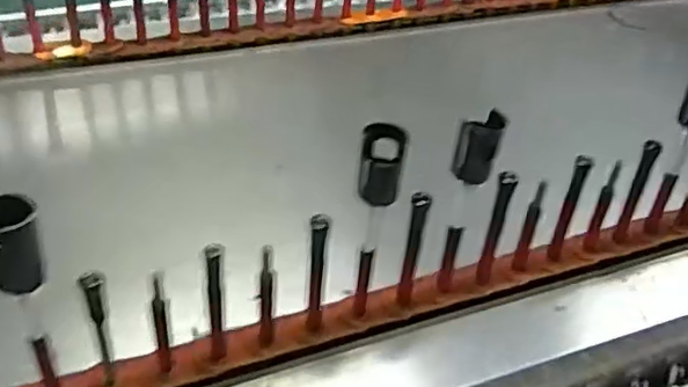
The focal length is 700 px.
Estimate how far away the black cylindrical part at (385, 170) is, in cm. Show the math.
Edges: (385, 122), (376, 207)
Actual span ≈ 7.8 cm
Apparent span = √((385 − 376)² + (207 − 122)²) = 85 px
Distance from the camera = focal length × actual span ÷ apparent span = 700 × 7.8 ÷ 85 = 64.2 cm
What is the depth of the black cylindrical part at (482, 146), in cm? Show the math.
Edges: (493, 109), (468, 184)
Actual span ≈ 7.7 cm
Apparent span = √((493 − 468)² + (184 − 109)²) = 79 px
Distance from the camera = focal length × actual span ÷ apparent span = 700 × 7.7 ÷ 79 = 68.2 cm
